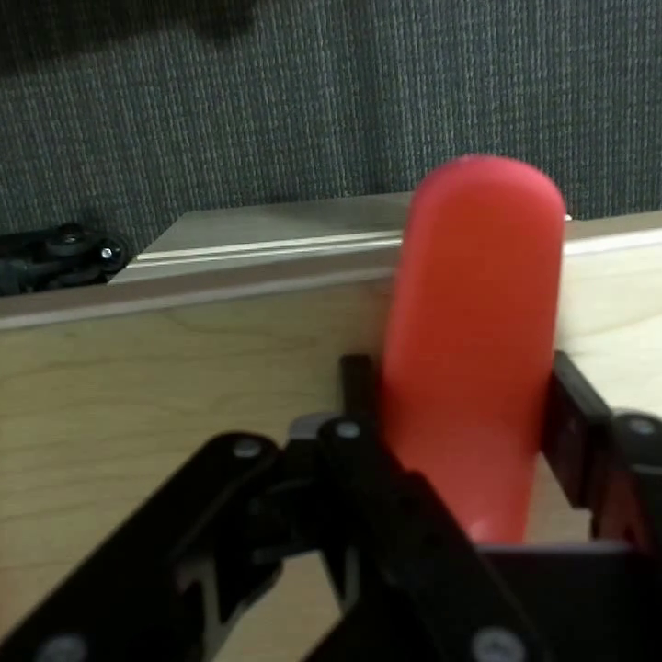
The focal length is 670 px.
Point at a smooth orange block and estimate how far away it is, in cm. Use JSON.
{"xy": [475, 292], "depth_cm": 14.8}
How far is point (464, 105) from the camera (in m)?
0.913
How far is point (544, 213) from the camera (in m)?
0.142
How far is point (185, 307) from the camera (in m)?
0.166
